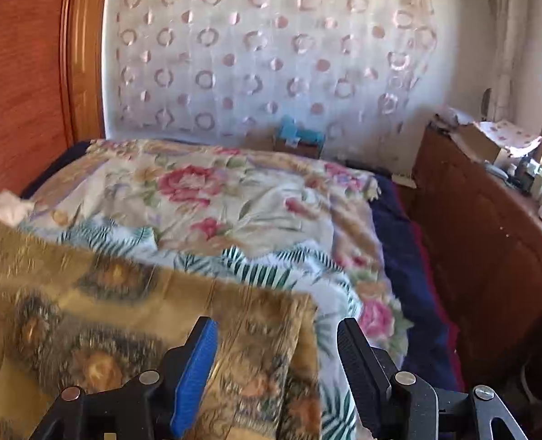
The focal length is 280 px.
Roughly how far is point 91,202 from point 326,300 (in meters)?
0.83

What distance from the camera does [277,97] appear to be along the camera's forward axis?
1.71m

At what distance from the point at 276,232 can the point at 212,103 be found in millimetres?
1291

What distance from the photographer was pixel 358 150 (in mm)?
1811

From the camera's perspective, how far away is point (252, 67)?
160.5 centimetres

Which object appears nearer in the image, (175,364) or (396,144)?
(175,364)

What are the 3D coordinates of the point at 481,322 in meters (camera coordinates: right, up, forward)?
(0.928, -0.418, 0.936)

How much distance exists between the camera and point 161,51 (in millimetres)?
1542

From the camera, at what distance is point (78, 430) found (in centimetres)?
4.5

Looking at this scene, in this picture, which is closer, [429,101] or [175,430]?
[175,430]

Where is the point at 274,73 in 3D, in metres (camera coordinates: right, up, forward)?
(0.017, 0.923, 1.624)

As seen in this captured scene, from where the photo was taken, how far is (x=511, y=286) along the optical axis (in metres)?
0.81

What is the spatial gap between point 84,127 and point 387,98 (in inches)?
81.25

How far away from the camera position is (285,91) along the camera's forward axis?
5.521 ft

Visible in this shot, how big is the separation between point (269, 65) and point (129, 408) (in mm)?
1845

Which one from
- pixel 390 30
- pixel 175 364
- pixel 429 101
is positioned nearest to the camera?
pixel 175 364

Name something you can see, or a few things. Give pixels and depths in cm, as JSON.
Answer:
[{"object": "cluttered wooden sideboard", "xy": [507, 239], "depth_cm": 87.8}]

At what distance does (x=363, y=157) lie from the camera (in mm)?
1830
